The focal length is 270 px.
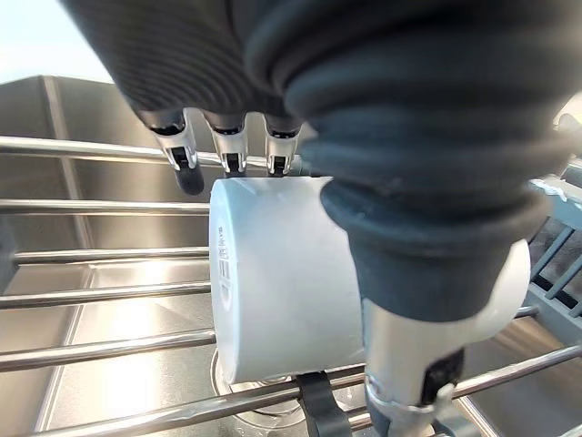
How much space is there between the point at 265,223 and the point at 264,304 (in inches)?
1.17

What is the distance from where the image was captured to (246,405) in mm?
136

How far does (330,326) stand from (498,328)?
91 millimetres

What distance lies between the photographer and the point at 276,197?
0.11 m

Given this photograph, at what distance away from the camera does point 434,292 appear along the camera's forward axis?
61 millimetres

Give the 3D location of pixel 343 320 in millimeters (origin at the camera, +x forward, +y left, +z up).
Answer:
(102, -17, -35)

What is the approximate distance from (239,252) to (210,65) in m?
0.06

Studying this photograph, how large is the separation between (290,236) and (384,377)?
0.177 feet

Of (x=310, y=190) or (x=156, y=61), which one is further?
(x=310, y=190)

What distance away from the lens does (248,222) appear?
104mm

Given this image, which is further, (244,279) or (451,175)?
(244,279)

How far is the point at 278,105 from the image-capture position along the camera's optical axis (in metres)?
0.09

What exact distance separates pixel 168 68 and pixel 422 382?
0.354ft

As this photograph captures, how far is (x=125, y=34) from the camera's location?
0.202ft

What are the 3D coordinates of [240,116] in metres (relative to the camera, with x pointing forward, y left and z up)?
(0.116, 0.025, 0.046)

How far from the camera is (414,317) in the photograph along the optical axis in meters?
0.07

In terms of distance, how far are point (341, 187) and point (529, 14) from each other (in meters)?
0.04

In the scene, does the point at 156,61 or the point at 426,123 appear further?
the point at 156,61

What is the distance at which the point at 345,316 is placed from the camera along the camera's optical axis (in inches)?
4.02

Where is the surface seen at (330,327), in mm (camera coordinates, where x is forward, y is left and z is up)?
(102, -12, -37)

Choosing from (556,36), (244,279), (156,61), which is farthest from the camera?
(244,279)

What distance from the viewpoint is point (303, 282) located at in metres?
0.10

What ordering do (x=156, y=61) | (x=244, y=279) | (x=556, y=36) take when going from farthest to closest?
(x=244, y=279) → (x=156, y=61) → (x=556, y=36)
